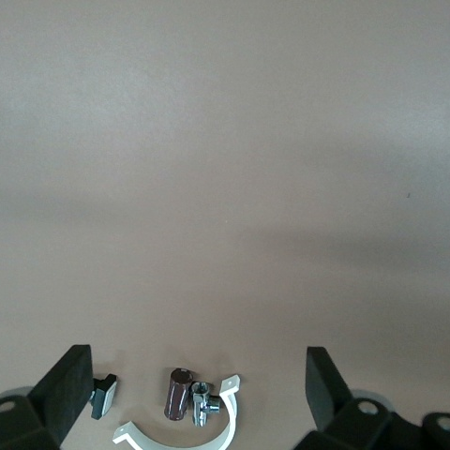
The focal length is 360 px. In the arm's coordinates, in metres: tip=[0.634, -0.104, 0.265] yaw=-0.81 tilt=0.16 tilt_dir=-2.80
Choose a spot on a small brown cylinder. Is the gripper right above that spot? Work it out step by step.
Small brown cylinder: pixel (179, 393)
Going straight down, the gripper lands at: (227, 228)
Gap right in the image ≈ -0.063 m
Gap up in the image ≈ -0.212 m
Image right, in the arm's axes = (cos(yaw), sin(yaw)) = (cos(-0.81), sin(-0.81)) = (0.689, -0.724)
Image up, in the arm's axes = (-sin(yaw), cos(yaw)) = (0.724, 0.689)
Move = gap right · image right + gap up · image up = -0.063 · (0.689, -0.724) + (-0.212) · (0.724, 0.689) = (-0.197, -0.100) m
Target = tip + move = (0.634, -0.104) + (-0.197, -0.100) = (0.437, -0.204) m
Length of the move = √((-0.197)² + (-0.100)²) = 0.221 m
Lined up (within 0.02 m)? 0.221 ≥ 0.02, so no
